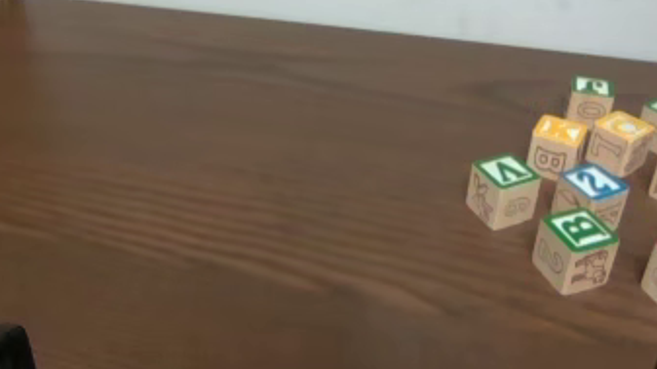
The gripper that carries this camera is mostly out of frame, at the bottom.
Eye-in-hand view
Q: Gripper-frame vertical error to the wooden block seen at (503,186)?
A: 111 mm down
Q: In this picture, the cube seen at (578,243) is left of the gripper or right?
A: right
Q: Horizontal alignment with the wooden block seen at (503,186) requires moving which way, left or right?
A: right
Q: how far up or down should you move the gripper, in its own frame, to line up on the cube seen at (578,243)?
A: 116 mm down
